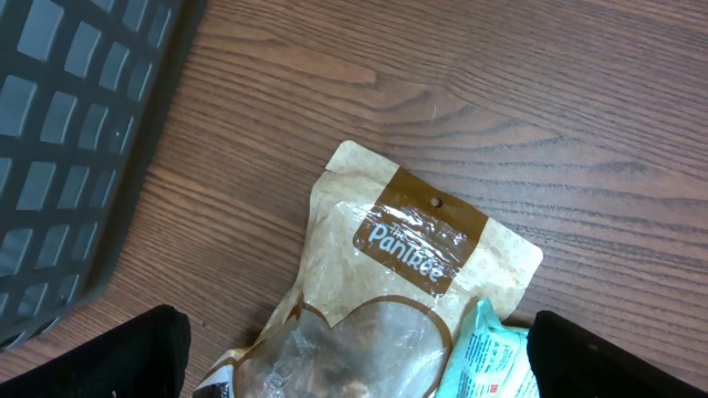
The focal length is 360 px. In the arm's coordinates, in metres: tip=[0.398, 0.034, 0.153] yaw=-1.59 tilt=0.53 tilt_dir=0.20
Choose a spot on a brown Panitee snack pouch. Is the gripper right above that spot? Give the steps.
Brown Panitee snack pouch: at (409, 255)
Where the gripper would land: (379, 264)
Error right in the picture ≈ 0.019 m
Error up in the picture ≈ 0.006 m
Picture right, in the arm's axes = (cos(yaw), sin(yaw)) = (cos(-1.59), sin(-1.59)) = (-0.019, -1.000)
Picture up, in the arm's axes = (-sin(yaw), cos(yaw)) = (1.000, -0.019)
Move = error right · picture right + error up · picture up = 0.019 · (-0.019, -1.000) + 0.006 · (1.000, -0.019) = (0.006, -0.019) m
Target = tip + move = (0.398, 0.034) + (0.006, -0.019) = (0.404, 0.015) m
Distance to move = √(0.006² + (-0.019)²) = 0.01992 m
Lined up (within 0.02 m)? 0.01992 < 0.02, so yes
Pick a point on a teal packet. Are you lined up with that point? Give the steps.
Teal packet: at (488, 370)
Where the gripper would land: (379, 264)
Error right in the picture ≈ 0.065 m
Error up in the picture ≈ -0.059 m
Picture right, in the arm's axes = (cos(yaw), sin(yaw)) = (cos(-1.59), sin(-1.59)) = (-0.019, -1.000)
Picture up, in the arm's axes = (-sin(yaw), cos(yaw)) = (1.000, -0.019)
Move = error right · picture right + error up · picture up = 0.065 · (-0.019, -1.000) + (-0.059) · (1.000, -0.019) = (-0.060, -0.064) m
Target = tip + move = (0.398, 0.034) + (-0.060, -0.064) = (0.338, -0.030) m
Distance to move = √((-0.060)² + (-0.064)²) = 0.088 m
Lined up (within 0.02 m)? 0.088 ≥ 0.02, so no
